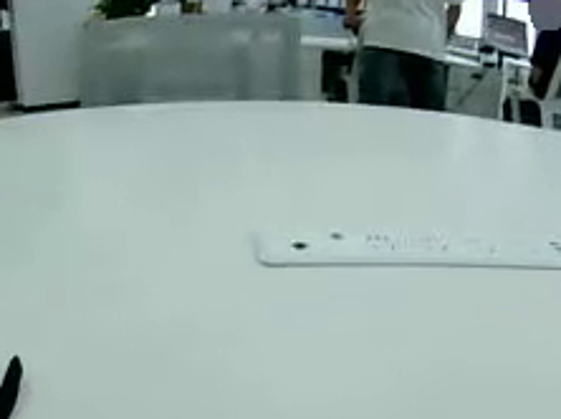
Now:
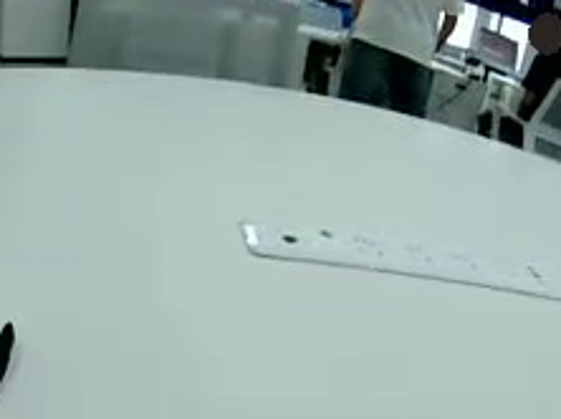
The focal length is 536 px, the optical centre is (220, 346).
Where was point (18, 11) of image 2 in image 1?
[34, 59]
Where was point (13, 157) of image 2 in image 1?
[27, 200]
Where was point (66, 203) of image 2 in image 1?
[79, 238]
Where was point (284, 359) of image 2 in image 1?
[297, 365]
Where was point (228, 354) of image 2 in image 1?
[240, 366]
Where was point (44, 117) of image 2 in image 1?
[56, 158]
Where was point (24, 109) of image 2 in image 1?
[37, 153]
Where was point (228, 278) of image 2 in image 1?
[240, 292]
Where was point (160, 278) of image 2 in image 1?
[171, 299]
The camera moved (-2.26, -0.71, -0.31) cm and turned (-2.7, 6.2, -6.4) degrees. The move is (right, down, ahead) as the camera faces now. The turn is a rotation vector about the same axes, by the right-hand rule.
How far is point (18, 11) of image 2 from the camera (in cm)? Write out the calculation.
Same point in image 1: (34, 59)
Lens distortion: too large to triangulate
Depth by eye ≈ 416.8 cm
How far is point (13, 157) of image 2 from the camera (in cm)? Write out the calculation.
Same point in image 1: (27, 200)
Lens distortion: too large to triangulate
Depth by eye ≈ 42.7 cm
